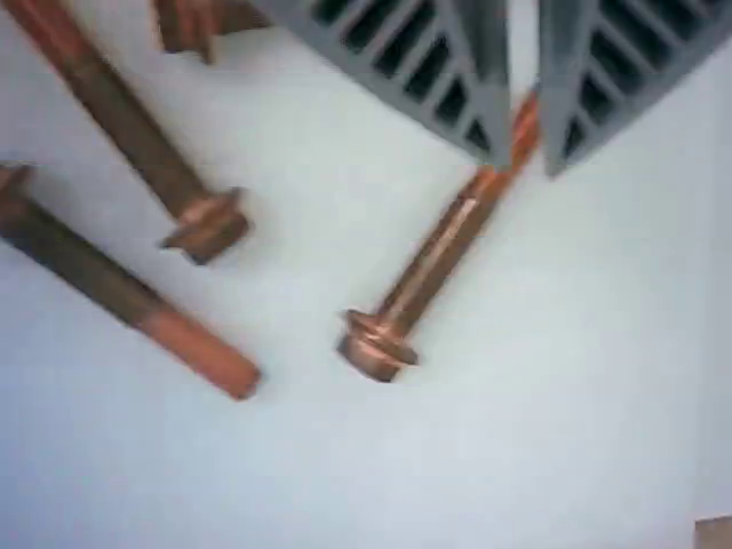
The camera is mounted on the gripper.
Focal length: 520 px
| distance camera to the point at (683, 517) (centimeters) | 21.2 |
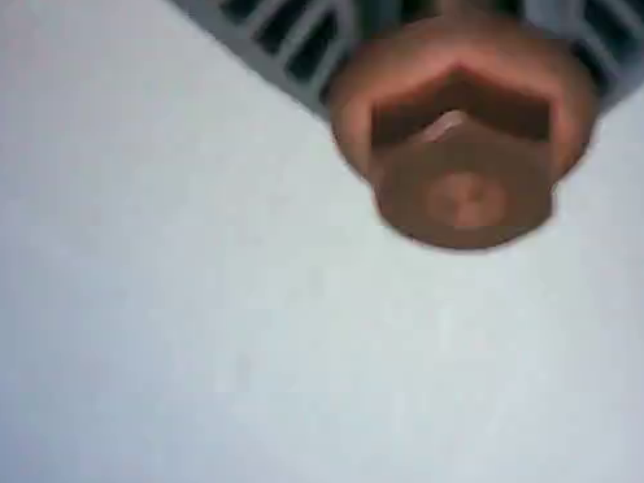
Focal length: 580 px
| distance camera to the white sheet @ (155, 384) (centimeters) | 30.7 |
